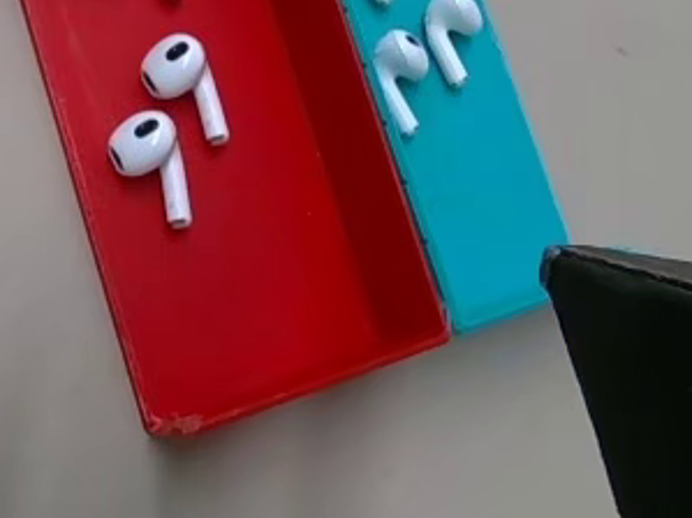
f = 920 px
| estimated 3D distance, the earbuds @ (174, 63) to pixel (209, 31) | 23 mm |
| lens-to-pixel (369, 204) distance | 244 mm |
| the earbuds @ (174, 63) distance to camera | 229 mm |
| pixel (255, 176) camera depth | 245 mm |
